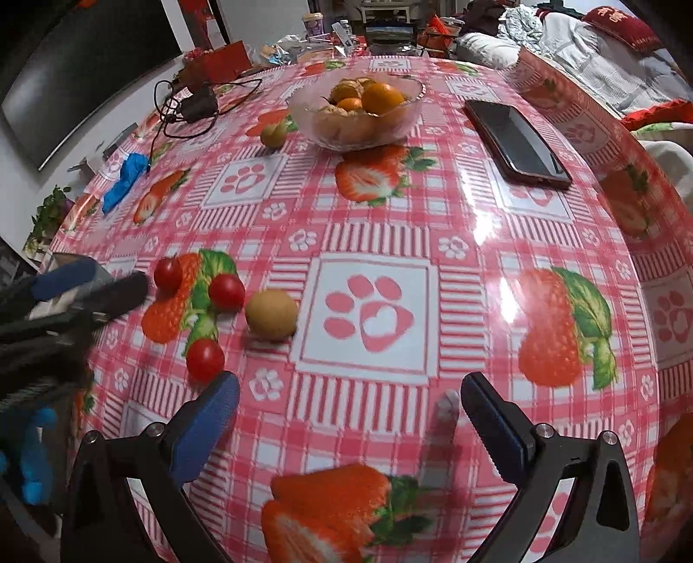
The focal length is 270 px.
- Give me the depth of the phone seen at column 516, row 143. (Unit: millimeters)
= 187
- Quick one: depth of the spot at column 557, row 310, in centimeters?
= 12.4
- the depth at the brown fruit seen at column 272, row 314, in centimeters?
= 12.3
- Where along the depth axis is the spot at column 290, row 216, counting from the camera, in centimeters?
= 18.1
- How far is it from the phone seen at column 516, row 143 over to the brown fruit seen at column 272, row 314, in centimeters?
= 25.6
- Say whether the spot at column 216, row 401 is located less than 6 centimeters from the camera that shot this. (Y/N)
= N
